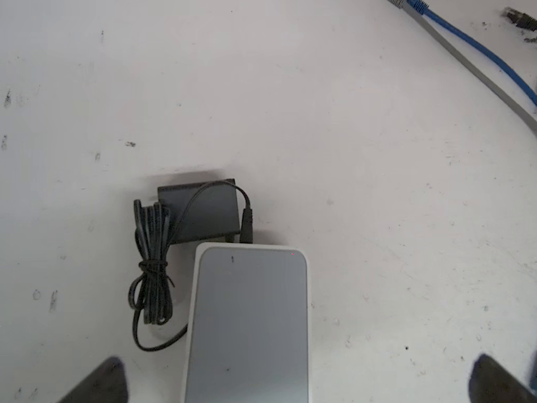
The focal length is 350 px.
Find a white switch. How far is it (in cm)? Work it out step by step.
Position in the image: (247, 354)
Opposite edges: (186, 352), (308, 354)
Size in the image = sqrt((308 - 186)**2 + (354 - 352)**2) = 122 px
Actual size ~ 6.7 cm
Distance from the camera = focal length * actual size / size in the image = 350 * 6.7 / 122 = 19.2 cm
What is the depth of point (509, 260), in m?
0.280
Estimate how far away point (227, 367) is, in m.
0.191
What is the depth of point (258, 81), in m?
0.320
